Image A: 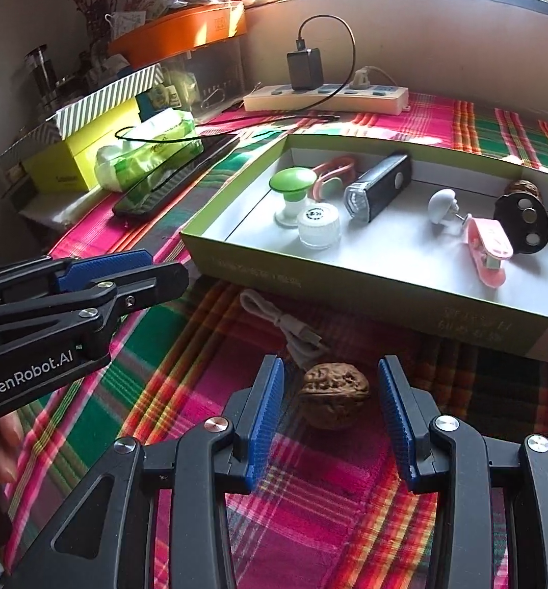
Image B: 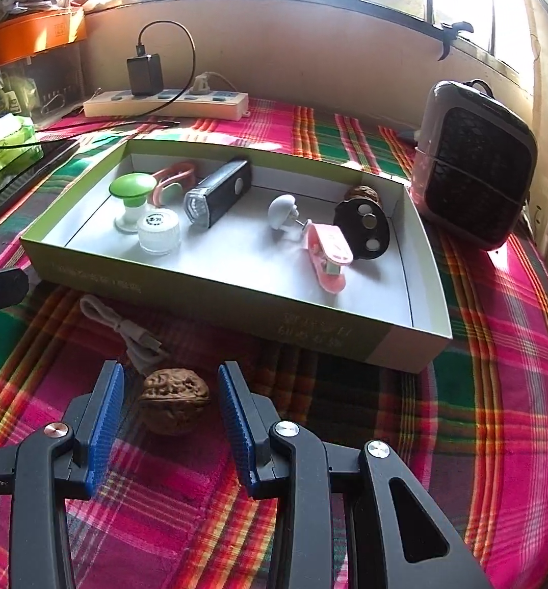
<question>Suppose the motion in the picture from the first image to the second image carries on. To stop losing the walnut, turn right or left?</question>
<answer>Left</answer>
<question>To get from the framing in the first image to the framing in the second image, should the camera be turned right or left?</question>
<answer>Right</answer>
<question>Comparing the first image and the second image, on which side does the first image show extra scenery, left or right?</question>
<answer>Left</answer>
